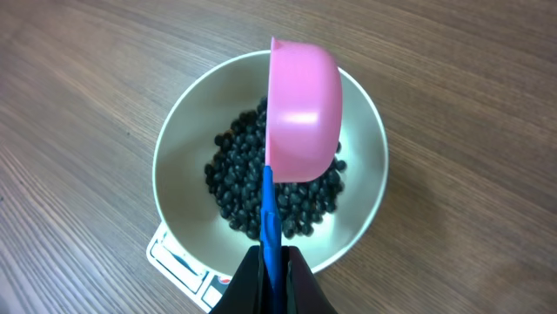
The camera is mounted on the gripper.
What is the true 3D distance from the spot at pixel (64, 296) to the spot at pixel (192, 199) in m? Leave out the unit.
0.221

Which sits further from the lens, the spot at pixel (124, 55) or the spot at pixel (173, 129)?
spot at pixel (124, 55)

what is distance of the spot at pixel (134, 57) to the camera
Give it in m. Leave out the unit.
0.390

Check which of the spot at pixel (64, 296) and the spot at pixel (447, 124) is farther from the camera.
spot at pixel (64, 296)

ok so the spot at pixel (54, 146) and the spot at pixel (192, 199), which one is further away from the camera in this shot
spot at pixel (54, 146)

